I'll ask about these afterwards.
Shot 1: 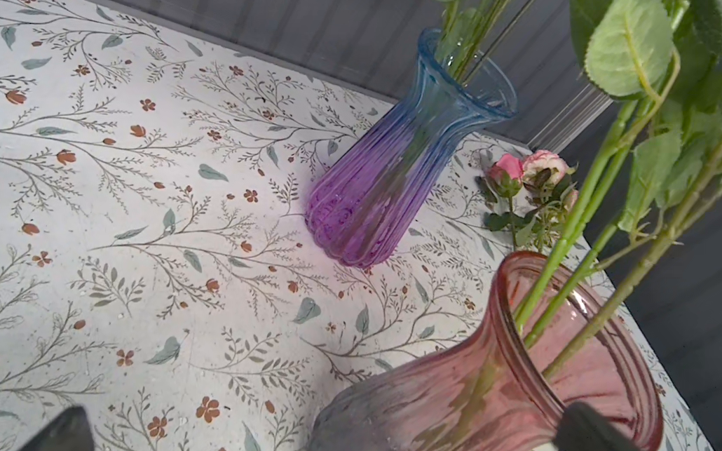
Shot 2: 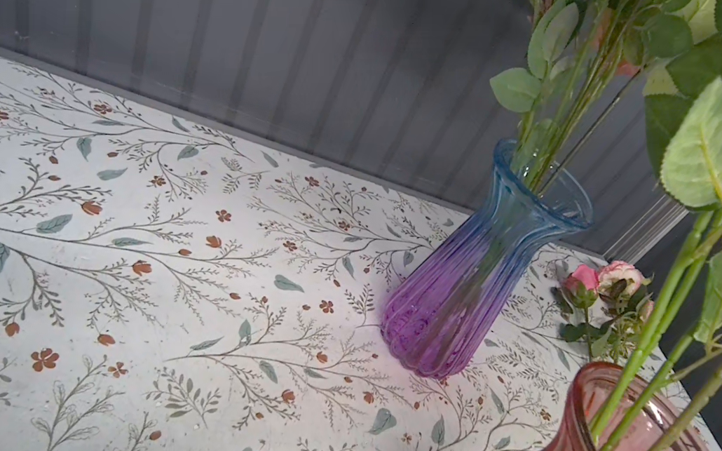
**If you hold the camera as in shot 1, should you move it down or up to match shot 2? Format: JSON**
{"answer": "up"}

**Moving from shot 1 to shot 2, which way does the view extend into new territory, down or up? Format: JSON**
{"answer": "up"}

